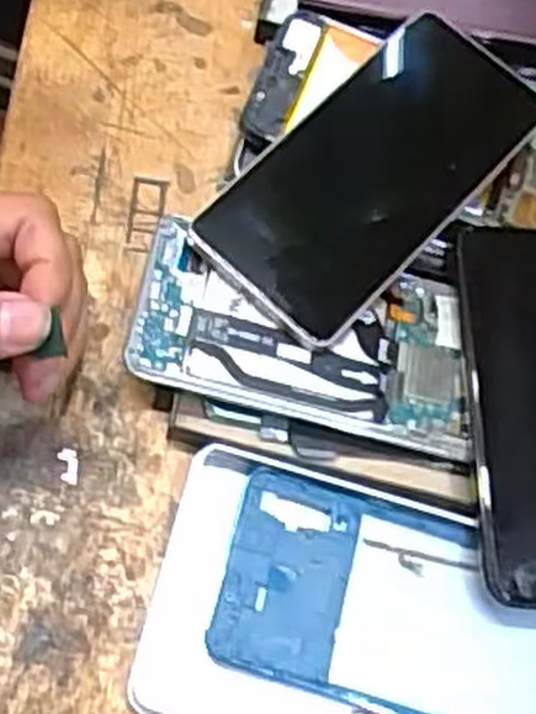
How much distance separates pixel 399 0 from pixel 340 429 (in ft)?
0.665

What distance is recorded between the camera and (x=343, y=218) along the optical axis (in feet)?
2.121

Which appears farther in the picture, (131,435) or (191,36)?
(191,36)

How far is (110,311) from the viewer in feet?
1.283

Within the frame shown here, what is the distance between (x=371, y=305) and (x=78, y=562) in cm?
15.3

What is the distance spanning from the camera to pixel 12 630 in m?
0.335

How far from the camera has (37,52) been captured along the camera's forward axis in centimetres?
43.2

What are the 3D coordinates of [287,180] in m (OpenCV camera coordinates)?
(0.011, -0.110, 0.597)

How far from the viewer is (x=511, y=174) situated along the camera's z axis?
16.63 inches

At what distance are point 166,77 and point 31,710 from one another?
0.282 m

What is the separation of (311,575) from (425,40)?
0.820 feet

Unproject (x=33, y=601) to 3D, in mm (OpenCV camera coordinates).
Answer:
(-85, 89, 340)

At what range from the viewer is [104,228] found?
0.406 metres

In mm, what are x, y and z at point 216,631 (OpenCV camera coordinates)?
(-19, 98, 343)

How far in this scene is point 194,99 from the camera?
441 mm

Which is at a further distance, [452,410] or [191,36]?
[191,36]

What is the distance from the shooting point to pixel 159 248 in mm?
383

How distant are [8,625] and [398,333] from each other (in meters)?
0.188

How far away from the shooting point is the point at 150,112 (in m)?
0.433

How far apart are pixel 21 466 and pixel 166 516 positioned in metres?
0.059
